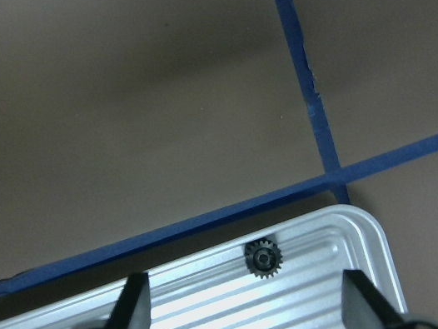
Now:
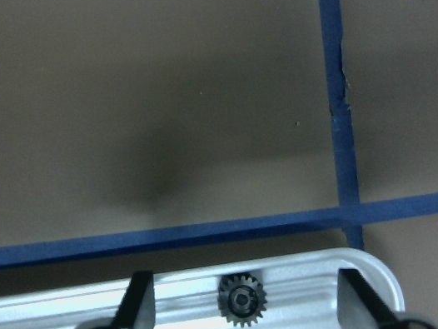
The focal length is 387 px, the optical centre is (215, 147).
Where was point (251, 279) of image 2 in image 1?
[267, 242]
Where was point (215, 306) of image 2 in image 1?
[244, 267]
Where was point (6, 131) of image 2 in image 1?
[59, 168]
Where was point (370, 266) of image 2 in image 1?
[357, 215]
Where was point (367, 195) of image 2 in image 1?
[345, 160]
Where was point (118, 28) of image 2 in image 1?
[127, 71]
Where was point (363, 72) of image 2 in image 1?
[325, 65]
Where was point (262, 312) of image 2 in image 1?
[280, 265]
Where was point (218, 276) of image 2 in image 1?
[242, 245]
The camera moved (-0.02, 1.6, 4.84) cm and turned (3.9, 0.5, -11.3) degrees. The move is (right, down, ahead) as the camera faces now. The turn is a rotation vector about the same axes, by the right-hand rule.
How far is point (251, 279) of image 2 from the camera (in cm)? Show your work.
Match in image 1: (267, 242)
Lens distortion: small
With the camera's turn undone = (267, 242) rotated by (-3.9, -0.5, 11.3) degrees = (242, 278)
Disparity in x = 242 - 251 = -9 px, too small to triangulate
Depth by eye ~ 16.5 cm
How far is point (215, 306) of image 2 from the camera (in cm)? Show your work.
Match in image 1: (244, 267)
Lens distortion: small
With the camera's turn undone = (244, 267) rotated by (-3.9, -0.5, 11.3) degrees = (214, 299)
Disparity in y = 299 - 306 = -7 px, too small to triangulate
Depth by eye ~ 17.5 cm
